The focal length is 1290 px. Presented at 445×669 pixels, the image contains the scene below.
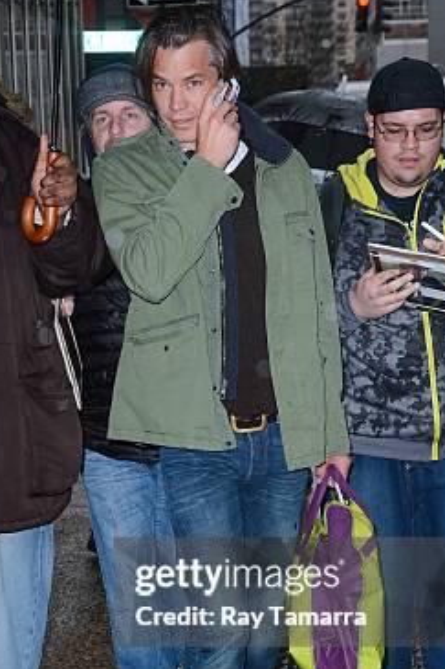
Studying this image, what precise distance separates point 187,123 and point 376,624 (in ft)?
5.10

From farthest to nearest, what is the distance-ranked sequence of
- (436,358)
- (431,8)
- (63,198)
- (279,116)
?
1. (431,8)
2. (279,116)
3. (436,358)
4. (63,198)

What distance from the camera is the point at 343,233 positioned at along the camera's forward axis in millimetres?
4034

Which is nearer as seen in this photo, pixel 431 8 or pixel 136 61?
pixel 136 61

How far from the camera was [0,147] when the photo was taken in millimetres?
3415

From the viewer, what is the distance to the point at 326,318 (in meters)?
3.65

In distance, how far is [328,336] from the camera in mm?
3646

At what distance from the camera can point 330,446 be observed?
3670 millimetres

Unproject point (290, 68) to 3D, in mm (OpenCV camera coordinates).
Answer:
(1821, -7139, 35137)

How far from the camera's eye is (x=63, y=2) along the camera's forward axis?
355 centimetres

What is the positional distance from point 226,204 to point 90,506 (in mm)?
1229

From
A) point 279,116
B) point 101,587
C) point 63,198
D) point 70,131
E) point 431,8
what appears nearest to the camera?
point 63,198

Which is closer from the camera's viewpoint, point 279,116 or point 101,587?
point 101,587

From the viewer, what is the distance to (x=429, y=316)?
155 inches

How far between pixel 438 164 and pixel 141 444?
1.27 metres

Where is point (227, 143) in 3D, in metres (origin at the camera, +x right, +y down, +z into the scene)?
(0.01, -0.48, 3.29)

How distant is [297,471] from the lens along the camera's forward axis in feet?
11.8

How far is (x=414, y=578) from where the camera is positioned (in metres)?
4.18

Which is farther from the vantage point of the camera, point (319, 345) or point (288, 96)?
point (288, 96)

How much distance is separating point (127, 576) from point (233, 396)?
2.77 feet

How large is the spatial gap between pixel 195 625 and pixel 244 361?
0.72 metres

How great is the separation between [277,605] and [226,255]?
101 centimetres

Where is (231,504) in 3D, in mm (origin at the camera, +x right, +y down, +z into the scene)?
(25, 463, 3481)
